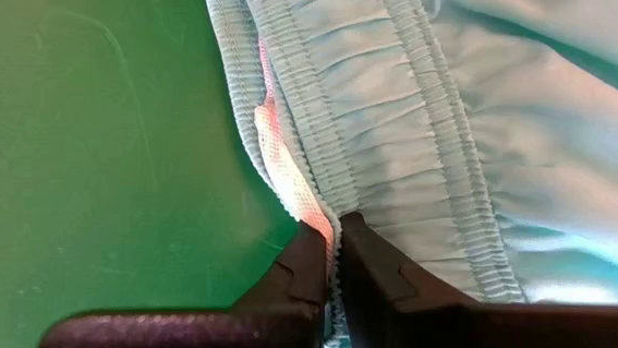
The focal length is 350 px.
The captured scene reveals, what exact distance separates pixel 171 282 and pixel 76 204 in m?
0.03

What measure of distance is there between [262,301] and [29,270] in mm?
57

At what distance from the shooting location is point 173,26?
92 mm

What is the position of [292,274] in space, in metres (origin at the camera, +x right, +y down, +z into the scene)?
(-0.003, 0.020, 0.069)

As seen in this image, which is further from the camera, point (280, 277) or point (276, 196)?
point (276, 196)

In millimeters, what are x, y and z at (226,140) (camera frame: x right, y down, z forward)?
(-22, -9, 94)

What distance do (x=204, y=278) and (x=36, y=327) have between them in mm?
38

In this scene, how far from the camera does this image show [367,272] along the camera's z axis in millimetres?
71

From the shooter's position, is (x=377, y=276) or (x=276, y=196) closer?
(x=377, y=276)

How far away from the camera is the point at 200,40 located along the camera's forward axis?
0.311ft

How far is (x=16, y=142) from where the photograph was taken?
7.7 centimetres

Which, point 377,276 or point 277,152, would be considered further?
point 277,152

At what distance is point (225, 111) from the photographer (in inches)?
3.74

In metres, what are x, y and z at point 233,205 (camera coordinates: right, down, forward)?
(-0.020, 0.008, 0.093)

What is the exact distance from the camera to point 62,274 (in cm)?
7.7

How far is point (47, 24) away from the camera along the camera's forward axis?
0.08m

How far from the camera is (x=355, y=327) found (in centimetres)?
7.9

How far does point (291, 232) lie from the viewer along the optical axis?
0.10 m

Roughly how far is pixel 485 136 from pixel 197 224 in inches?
3.68

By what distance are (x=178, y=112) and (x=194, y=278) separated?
4.3 cm
